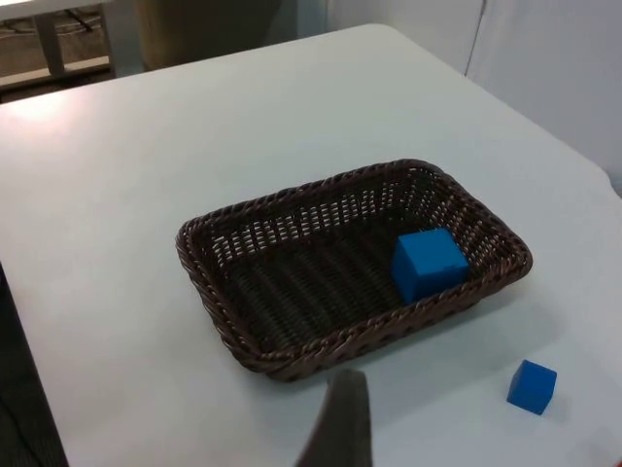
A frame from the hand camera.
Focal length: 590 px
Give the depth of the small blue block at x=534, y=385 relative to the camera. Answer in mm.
approx. 492 millimetres
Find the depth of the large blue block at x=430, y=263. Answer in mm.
approx. 532 millimetres
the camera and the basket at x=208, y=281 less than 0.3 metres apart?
nope
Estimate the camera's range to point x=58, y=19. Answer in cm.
approx. 258 centimetres
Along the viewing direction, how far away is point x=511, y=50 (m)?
approx. 0.84 metres
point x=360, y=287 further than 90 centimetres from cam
nope
